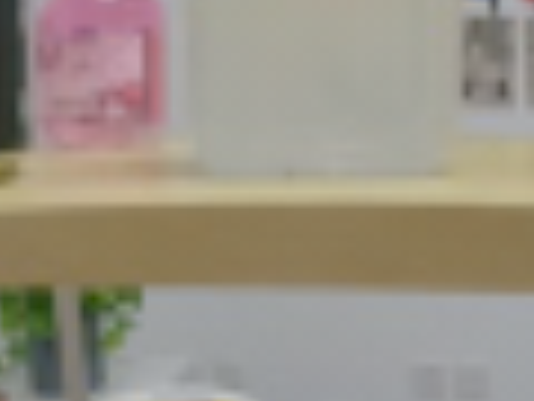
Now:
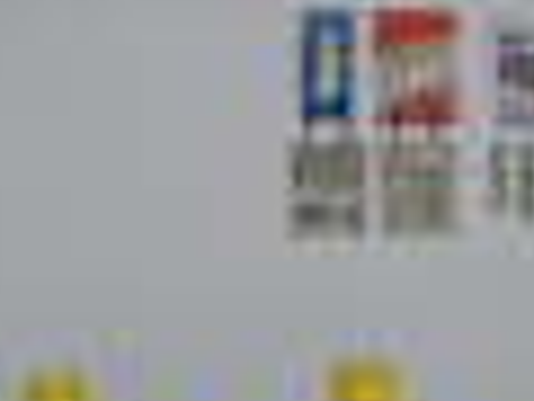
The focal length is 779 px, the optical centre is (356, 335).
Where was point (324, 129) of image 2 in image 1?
[472, 2]
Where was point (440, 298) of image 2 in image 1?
out of view
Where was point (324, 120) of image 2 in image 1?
out of view
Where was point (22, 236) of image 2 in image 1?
hidden
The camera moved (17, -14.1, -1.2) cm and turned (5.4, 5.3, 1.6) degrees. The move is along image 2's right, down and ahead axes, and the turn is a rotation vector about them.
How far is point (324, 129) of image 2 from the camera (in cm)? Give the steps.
Match in image 1: (472, 2)
Lens distortion: too large to triangulate
Depth ≈ 185.7 cm
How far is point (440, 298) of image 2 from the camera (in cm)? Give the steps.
Match in image 1: out of view, so can't triangulate
Depth ≈ 193.2 cm
